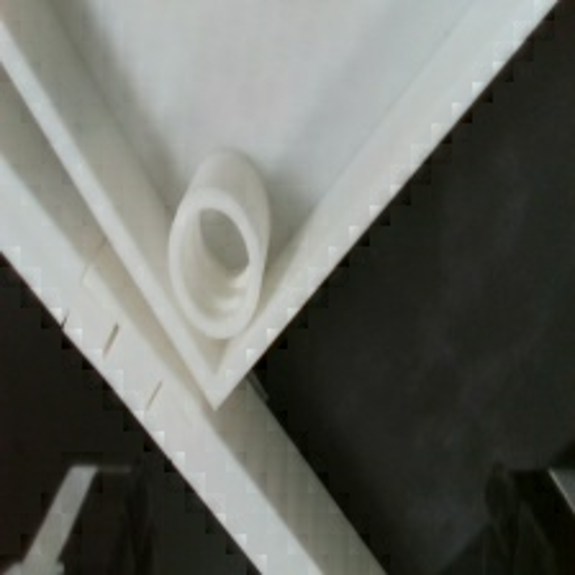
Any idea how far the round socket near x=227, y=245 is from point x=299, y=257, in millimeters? approx 34 millimeters
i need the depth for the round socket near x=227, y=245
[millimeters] About 162 millimeters from the camera.
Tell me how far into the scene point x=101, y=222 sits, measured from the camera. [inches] Somewhere near 5.4 inches.
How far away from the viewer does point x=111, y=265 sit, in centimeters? It's 15.0 centimeters away.
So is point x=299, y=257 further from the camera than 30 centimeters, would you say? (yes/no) No.
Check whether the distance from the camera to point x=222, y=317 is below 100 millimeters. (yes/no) No.
